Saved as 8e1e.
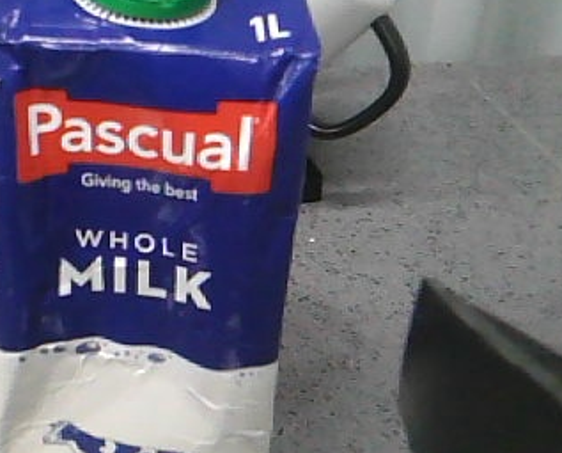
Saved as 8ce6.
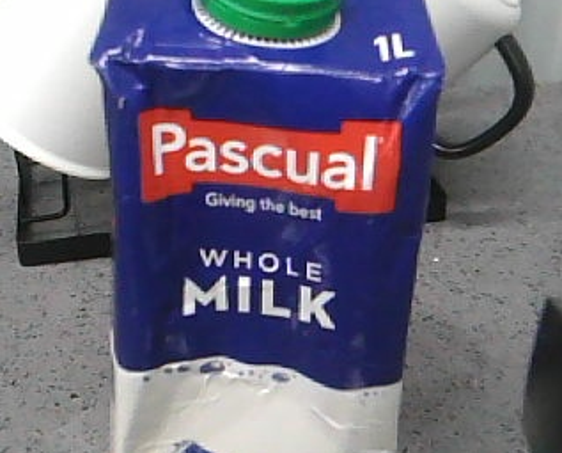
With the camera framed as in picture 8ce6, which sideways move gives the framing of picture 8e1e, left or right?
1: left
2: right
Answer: 2
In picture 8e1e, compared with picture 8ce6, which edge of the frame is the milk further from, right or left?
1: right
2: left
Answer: 1
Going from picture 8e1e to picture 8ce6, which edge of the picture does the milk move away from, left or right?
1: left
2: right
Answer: 1
